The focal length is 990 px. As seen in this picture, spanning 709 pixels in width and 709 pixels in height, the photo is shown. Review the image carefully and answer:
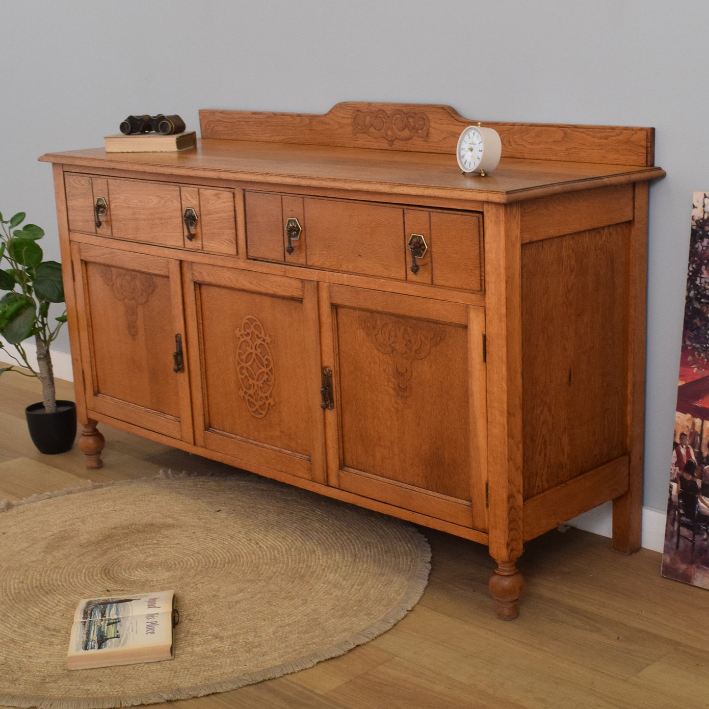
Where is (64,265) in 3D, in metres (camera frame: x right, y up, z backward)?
(-0.89, 0.27, -3.04)

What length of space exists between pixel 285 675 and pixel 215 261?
3.53 ft

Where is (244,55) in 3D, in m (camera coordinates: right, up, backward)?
(-0.35, 0.96, -3.19)

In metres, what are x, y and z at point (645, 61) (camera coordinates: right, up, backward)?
(0.66, 0.67, -2.25)

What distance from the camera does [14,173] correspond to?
418cm

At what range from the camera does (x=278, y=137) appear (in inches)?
122

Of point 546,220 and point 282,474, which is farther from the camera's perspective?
point 282,474

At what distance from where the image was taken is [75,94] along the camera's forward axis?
3.80 meters

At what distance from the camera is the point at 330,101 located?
116 inches

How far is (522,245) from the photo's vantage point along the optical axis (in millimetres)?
2021

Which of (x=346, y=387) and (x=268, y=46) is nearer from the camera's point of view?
(x=346, y=387)

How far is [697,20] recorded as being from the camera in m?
2.15

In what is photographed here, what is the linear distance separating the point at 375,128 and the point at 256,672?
1521mm

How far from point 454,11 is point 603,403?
109cm

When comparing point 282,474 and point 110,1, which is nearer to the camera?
point 282,474

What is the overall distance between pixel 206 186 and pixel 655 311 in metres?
1.17

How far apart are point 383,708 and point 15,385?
2679 mm

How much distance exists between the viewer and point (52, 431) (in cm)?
329

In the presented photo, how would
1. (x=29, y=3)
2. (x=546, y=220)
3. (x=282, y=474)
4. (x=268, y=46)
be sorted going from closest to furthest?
(x=546, y=220) → (x=282, y=474) → (x=268, y=46) → (x=29, y=3)

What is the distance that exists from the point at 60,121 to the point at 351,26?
1.56 m

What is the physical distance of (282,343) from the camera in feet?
8.20

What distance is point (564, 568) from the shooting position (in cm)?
242

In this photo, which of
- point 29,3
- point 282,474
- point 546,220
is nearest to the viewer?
point 546,220
